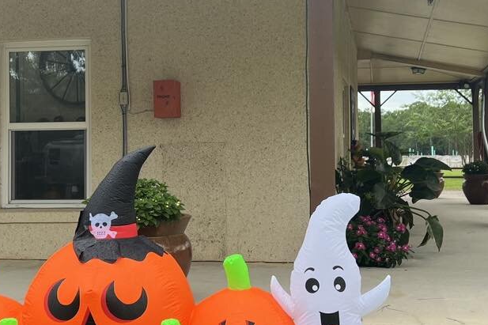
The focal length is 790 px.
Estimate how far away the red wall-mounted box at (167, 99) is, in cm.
705.9
